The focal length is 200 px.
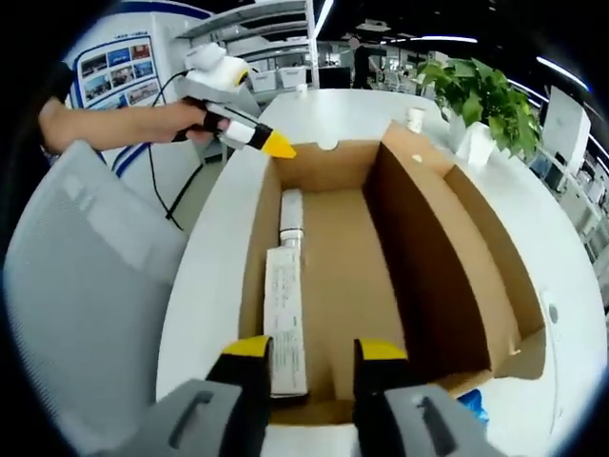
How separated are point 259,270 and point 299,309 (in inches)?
1.86

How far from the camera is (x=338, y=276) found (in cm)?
21.6

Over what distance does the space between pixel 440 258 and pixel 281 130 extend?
55.4cm

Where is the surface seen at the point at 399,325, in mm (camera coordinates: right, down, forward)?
(86, 80, 176)

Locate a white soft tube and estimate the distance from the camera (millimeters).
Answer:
[284,309], 136 millimeters

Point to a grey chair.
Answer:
(86, 314)

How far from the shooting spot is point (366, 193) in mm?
299

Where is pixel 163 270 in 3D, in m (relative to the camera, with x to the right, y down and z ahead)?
(-0.216, 0.037, 0.229)

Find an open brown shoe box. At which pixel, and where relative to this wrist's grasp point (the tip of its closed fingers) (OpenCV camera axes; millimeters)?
(333, 167), offset (18, -167, 145)

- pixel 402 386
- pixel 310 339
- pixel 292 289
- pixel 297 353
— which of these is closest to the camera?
pixel 402 386

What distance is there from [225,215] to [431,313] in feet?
1.015

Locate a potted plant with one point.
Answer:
[485, 95]

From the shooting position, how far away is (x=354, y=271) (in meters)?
0.218

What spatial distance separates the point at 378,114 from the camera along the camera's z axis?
619 millimetres

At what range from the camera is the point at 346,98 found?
0.840 m

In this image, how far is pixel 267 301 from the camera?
0.461 ft

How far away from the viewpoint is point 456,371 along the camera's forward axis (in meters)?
0.100

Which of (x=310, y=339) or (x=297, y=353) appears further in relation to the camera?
(x=310, y=339)

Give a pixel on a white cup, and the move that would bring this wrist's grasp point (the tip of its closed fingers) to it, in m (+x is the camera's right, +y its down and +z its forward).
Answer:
[415, 118], offset (0.301, -0.442, 0.337)

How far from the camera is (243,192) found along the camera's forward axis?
0.333m

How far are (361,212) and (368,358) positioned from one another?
0.218m

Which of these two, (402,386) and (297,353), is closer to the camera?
(402,386)
